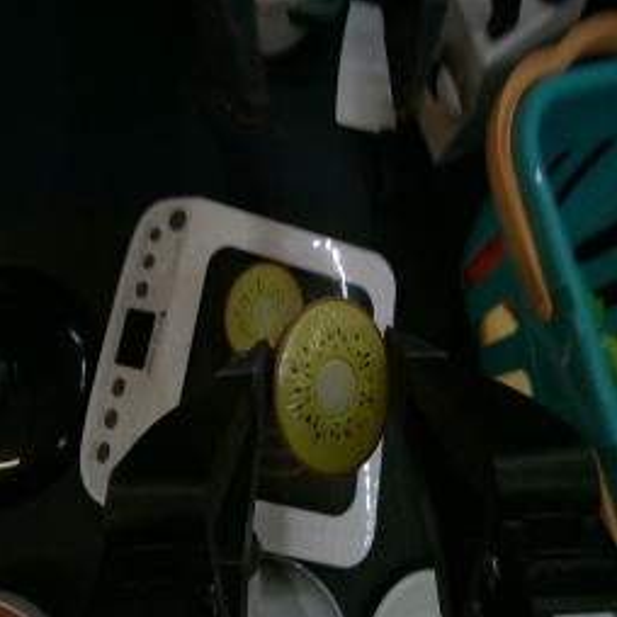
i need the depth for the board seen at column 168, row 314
236 mm
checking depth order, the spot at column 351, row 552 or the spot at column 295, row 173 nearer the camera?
the spot at column 351, row 552
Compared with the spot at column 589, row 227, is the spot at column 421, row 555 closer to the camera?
yes
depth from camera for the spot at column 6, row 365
216 mm
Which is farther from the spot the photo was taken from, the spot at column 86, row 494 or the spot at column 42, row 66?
the spot at column 42, row 66
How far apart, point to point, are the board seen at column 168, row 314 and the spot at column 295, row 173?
129 mm
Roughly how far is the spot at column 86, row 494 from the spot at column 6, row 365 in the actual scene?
72 mm
